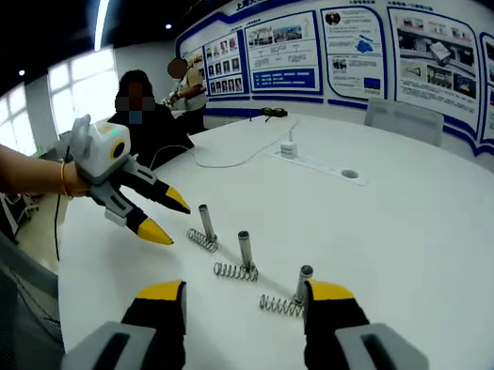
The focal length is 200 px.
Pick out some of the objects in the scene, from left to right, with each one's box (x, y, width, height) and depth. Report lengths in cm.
1. metal spring: [186, 228, 32, 25], 27.7 cm
2. metal cylindrical pin: [199, 204, 18, 38], 27.1 cm
3. metal spring: [214, 262, 45, 20], 22.7 cm
4. metal cylindrical pin: [238, 231, 17, 40], 19.6 cm
5. metal spring: [260, 295, 44, 22], 17.6 cm
6. white power adapter: [280, 141, 17, 18], 48.4 cm
7. metal cylindrical pin: [294, 265, 19, 38], 14.9 cm

